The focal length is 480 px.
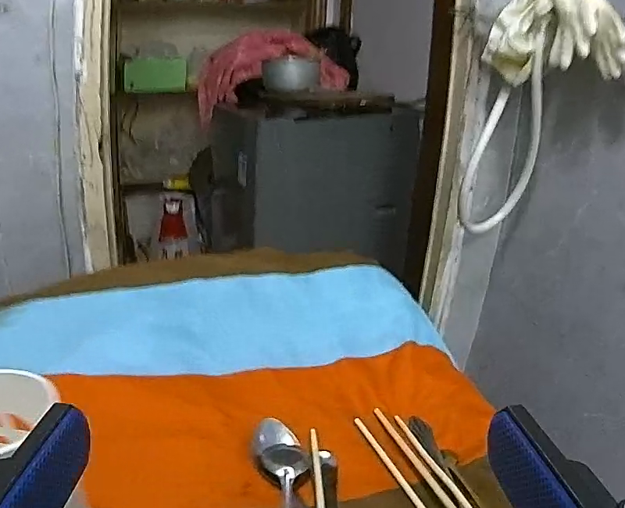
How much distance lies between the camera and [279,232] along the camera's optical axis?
1.293 meters

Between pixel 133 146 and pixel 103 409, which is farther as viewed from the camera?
pixel 133 146

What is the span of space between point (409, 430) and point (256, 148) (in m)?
0.935

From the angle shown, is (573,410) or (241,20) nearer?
(573,410)

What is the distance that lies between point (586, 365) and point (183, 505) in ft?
2.605

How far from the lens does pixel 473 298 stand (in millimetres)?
1100

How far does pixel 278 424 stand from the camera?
35.0 centimetres

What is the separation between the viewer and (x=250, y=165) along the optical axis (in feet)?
4.085

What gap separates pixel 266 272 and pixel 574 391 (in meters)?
0.667

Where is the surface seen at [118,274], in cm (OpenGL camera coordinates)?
(-23.3, -2.4, -54.6)

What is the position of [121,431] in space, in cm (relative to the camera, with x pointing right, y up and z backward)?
(-14.6, -13.6, -33.2)

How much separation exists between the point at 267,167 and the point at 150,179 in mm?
975

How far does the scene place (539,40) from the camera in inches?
28.28

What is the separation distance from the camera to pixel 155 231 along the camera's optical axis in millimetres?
1846

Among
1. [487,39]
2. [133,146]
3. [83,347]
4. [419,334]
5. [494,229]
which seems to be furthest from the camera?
[133,146]

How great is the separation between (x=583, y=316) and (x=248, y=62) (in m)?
1.425

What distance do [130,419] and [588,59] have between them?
892 mm

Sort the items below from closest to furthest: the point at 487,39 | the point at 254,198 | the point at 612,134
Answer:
the point at 612,134 → the point at 487,39 → the point at 254,198

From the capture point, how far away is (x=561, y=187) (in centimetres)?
84.3

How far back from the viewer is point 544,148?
0.873 m

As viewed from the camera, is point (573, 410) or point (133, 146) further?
point (133, 146)

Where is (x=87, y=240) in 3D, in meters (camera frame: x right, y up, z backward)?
(-0.397, 0.027, -0.785)

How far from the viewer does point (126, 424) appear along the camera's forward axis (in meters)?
0.340
